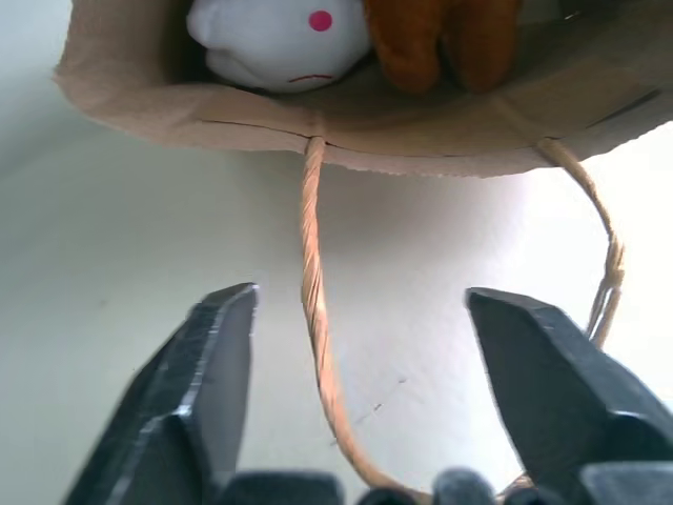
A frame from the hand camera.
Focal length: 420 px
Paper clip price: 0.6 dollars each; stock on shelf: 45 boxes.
What's the camera's distance to the orange-brown toy near <408, 44>? In cm, please. Return JSON.
Answer: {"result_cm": 15.4}
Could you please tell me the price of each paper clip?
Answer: 0.6 dollars each
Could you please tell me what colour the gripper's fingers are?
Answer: The gripper's fingers are black or dark grey.
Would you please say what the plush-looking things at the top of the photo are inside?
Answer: They are inside an open brown paper bag.
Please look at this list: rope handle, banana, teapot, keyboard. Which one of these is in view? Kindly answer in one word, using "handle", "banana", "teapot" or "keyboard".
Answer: Handle
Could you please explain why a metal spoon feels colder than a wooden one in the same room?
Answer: Metal conducts heat away from your hand faster than wood does, so it feels colder.
